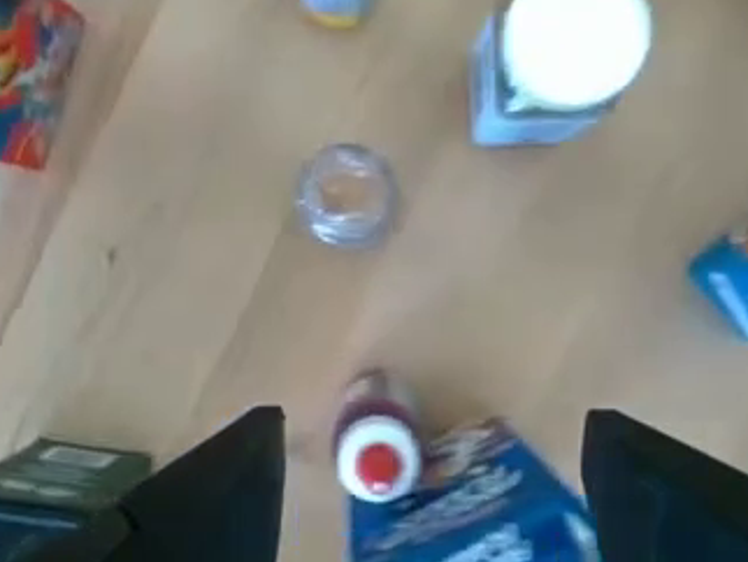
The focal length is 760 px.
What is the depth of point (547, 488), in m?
0.238
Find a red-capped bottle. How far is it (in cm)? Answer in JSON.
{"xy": [377, 444], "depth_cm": 25.5}
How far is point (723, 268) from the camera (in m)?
0.313
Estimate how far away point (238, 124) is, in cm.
34.2
